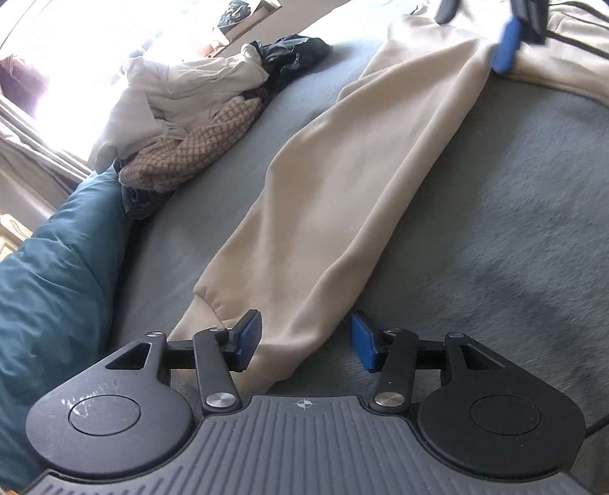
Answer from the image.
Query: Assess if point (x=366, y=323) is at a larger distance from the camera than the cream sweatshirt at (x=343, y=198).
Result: Nope.
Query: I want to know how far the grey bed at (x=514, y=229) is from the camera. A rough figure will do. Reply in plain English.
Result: 12 cm.
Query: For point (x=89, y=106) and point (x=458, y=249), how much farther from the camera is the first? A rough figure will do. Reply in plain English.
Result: Point (x=89, y=106) is 109 cm farther back.
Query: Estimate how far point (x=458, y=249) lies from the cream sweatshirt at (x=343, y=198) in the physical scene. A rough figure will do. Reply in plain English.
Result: Around 8 cm.
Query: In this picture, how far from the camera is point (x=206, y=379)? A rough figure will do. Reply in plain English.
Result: About 7 cm from the camera.
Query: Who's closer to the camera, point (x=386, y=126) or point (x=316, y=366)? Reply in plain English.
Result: Point (x=316, y=366) is closer.
